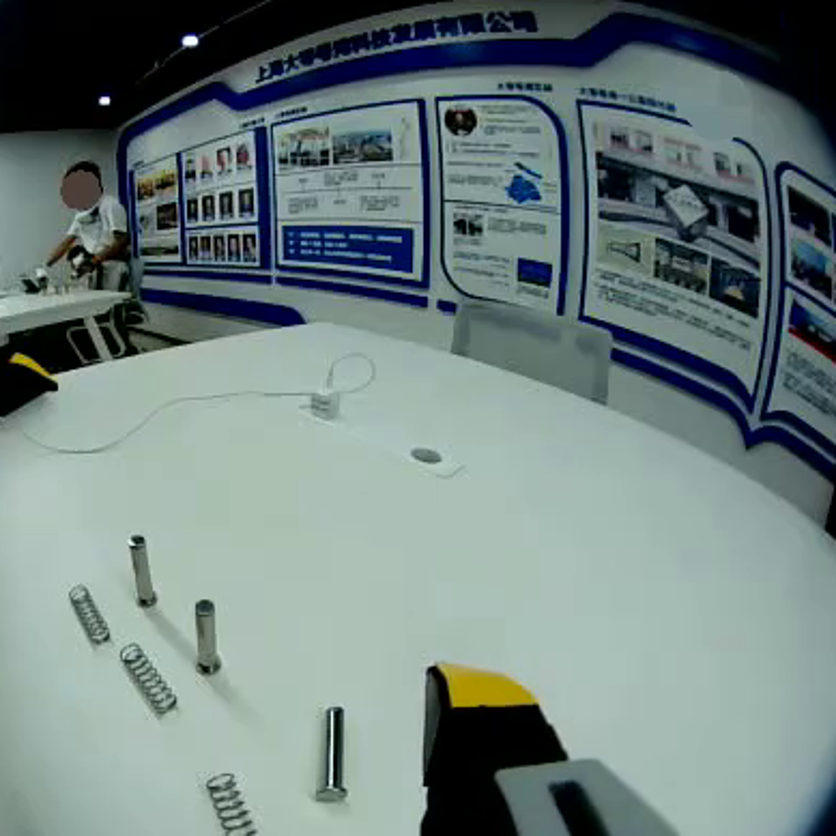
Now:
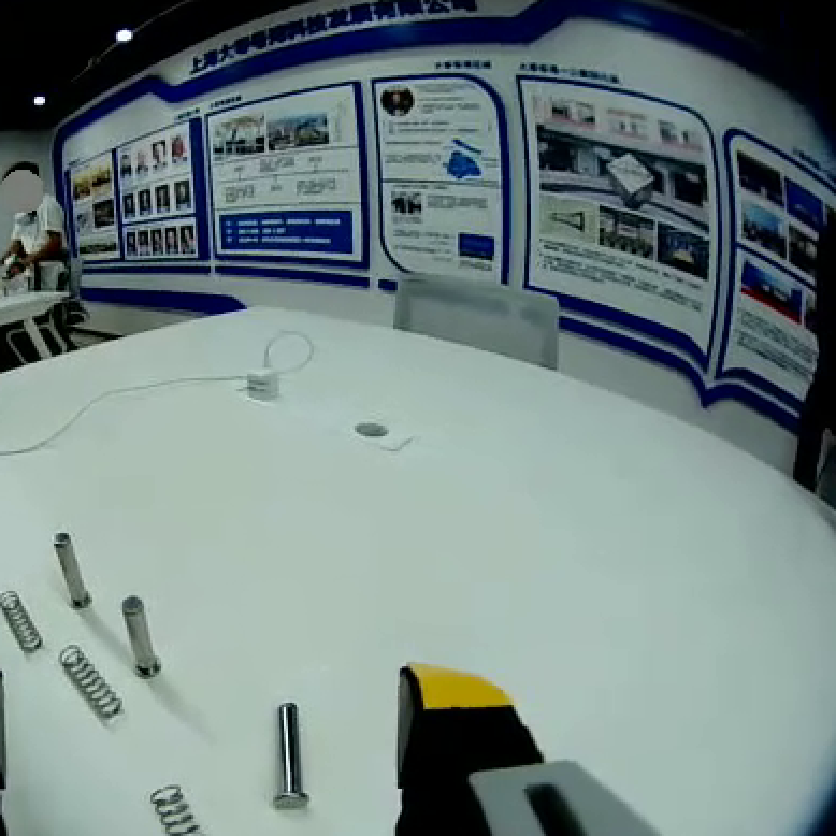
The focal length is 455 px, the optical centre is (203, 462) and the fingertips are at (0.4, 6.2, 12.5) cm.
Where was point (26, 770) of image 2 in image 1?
[83, 756]
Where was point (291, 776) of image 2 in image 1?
[333, 773]
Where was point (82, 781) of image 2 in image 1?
[138, 767]
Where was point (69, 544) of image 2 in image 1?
[144, 547]
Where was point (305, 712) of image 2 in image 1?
[350, 716]
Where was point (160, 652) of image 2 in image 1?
[221, 652]
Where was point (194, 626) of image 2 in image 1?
[257, 629]
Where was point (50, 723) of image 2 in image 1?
[108, 714]
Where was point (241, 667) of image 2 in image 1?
[293, 668]
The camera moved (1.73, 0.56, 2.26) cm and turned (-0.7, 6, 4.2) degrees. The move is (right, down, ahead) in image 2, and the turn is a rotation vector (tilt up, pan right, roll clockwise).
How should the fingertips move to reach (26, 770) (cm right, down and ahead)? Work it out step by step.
In image 1: (83, 756)
Lens distortion: too large to triangulate
Depth: about 18.6 cm
Right of the camera: about -9.3 cm
Down from the camera: about 16.3 cm
From the fingertips = (right, down, depth) - fingertips = (-9.3, 16.3, 18.6) - (0.4, 6.2, 12.5) = (-9.7, 10.1, 6.1) cm
Would closing now pinch that exact spot? no
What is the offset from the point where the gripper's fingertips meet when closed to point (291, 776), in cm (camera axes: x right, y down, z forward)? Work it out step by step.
In image 1: (333, 773)
Lens distortion: too large to triangulate
Depth: about 17.4 cm
Right of the camera: about 4.1 cm
Down from the camera: about 14.8 cm
From the fingertips = (right, down, depth) - fingertips = (4.1, 14.8, 17.4) - (0.4, 6.2, 12.5) = (3.7, 8.6, 4.9) cm
Would closing now pinch that exact spot? no
